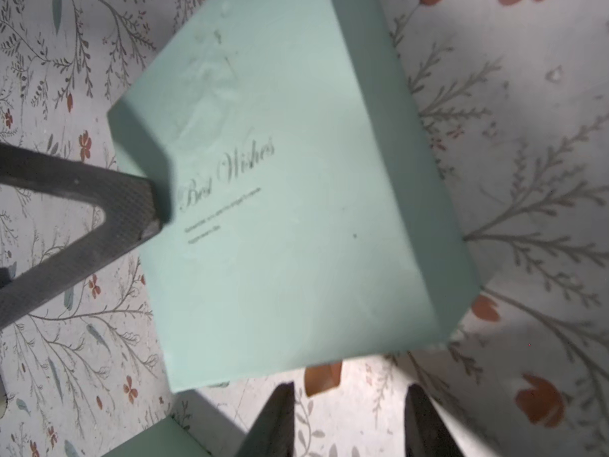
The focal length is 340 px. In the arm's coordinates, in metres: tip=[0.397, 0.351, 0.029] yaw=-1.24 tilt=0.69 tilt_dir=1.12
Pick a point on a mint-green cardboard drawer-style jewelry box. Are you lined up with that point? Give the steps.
Mint-green cardboard drawer-style jewelry box: pixel (307, 260)
Spot straight below the gripper: (379, 380)
Error right in the image ≈ 0.001 m
Error up in the image ≈ 0.041 m
Image right, in the arm's axes = (cos(yaw), sin(yaw)) = (cos(-1.24), sin(-1.24)) = (0.325, -0.946)
Image up, in the arm's axes = (-sin(yaw), cos(yaw)) = (0.946, 0.325)
Move = error right * image right + error up * image up = 0.001 * (0.325, -0.946) + 0.041 * (0.946, 0.325) = (0.039, 0.012) m
Goal = tip + move = (0.397, 0.351) + (0.039, 0.012) = (0.436, 0.363) m
Distance to move = sqrt(0.039^2 + 0.012^2) = 0.041 m
Lined up (within 0.02 m)? 0.041 >= 0.02, so no
